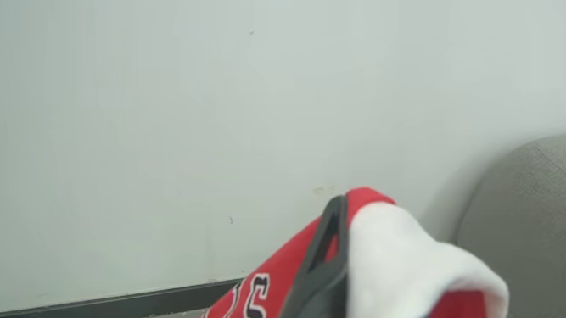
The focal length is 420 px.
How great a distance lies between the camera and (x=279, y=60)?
47.5 centimetres

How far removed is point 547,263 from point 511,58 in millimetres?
286

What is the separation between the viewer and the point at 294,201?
59.1 centimetres

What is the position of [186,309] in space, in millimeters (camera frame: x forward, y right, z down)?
(649, -147, 235)

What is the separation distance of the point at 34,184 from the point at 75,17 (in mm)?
193

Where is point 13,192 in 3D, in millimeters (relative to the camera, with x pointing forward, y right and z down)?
(489, -290, 38)

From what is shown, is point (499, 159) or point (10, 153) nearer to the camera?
point (10, 153)

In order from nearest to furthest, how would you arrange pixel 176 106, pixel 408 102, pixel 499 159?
pixel 176 106 < pixel 408 102 < pixel 499 159

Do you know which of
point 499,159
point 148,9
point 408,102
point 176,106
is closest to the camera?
point 148,9

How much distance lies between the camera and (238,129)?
51.0 cm

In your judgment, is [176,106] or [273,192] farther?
[273,192]

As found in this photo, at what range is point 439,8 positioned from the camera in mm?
480

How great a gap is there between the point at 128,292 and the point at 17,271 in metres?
0.14

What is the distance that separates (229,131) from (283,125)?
66mm

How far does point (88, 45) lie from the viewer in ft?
1.40

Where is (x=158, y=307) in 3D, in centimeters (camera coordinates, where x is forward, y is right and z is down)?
(63.6, -18.5, 22.5)

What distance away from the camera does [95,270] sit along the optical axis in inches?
22.64

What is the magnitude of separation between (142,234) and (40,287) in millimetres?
150

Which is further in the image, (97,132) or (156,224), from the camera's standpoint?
(156,224)

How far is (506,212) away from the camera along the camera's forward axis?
54.8cm

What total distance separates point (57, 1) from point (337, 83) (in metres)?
0.29

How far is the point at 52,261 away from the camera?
550 mm

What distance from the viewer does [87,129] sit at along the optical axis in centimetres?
47.0
